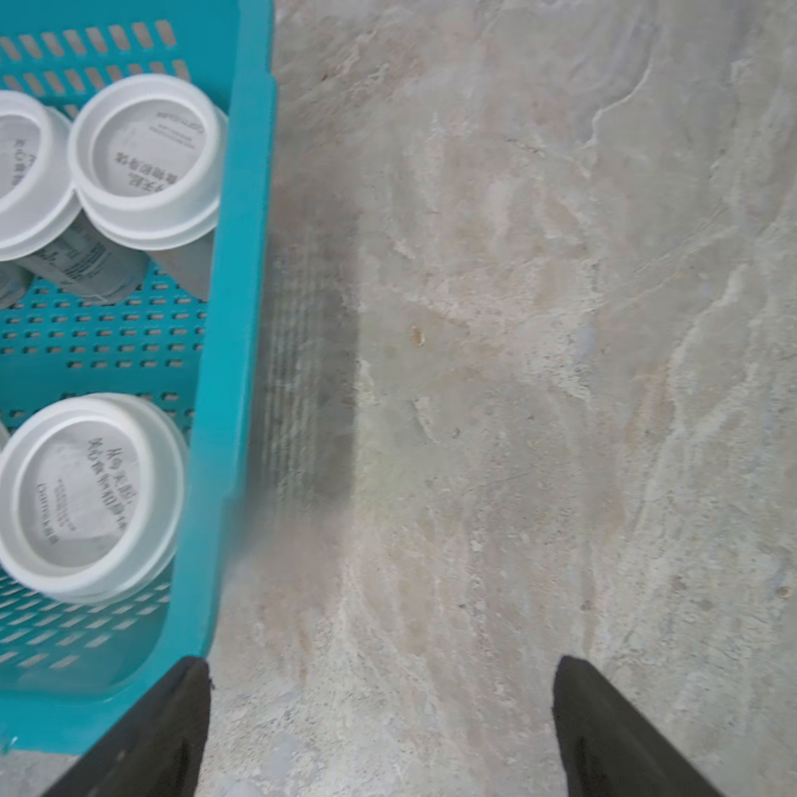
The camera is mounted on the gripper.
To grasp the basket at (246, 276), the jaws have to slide left.
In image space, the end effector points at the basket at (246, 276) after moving up.
